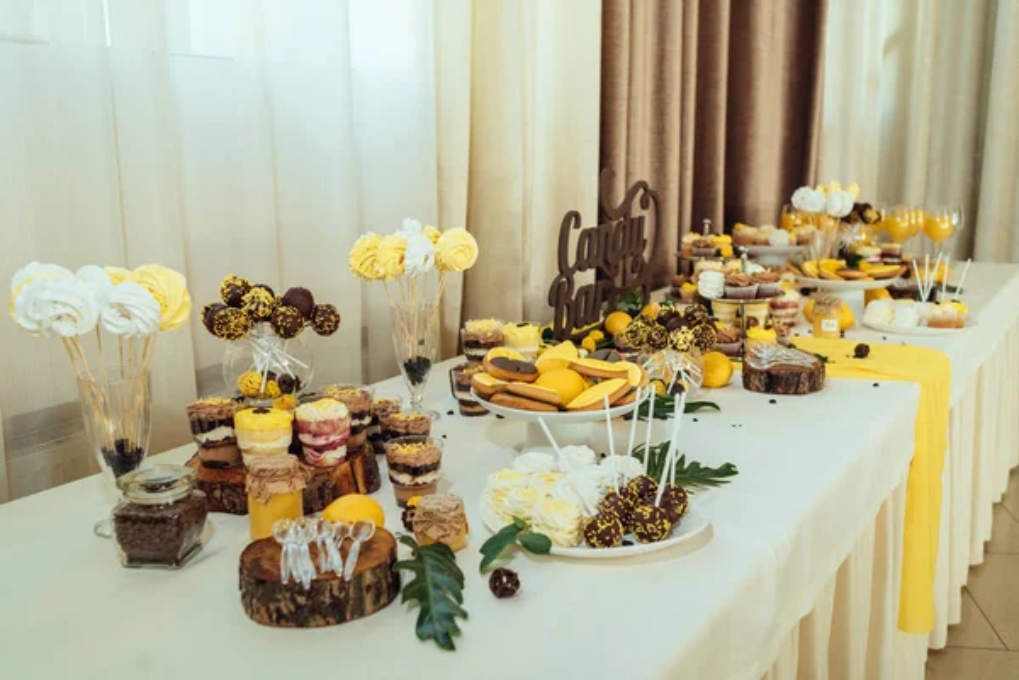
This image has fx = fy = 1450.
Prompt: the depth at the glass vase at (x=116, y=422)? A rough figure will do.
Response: 72 inches

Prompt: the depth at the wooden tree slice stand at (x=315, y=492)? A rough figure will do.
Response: 74 inches

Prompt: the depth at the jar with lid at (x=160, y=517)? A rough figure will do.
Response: 67 inches

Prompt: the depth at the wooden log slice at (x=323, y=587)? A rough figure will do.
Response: 63 inches

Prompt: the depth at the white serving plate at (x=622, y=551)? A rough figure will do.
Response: 68 inches

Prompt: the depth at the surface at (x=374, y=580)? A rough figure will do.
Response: 64 inches

